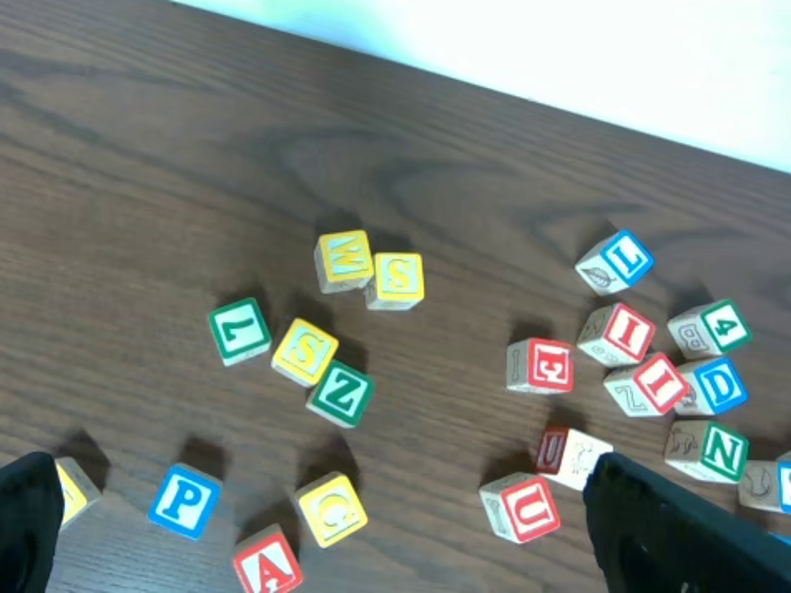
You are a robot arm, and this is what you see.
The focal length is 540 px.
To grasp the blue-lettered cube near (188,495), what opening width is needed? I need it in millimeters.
Probably around 31 mm.

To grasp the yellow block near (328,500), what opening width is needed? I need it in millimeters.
Probably around 29 mm.

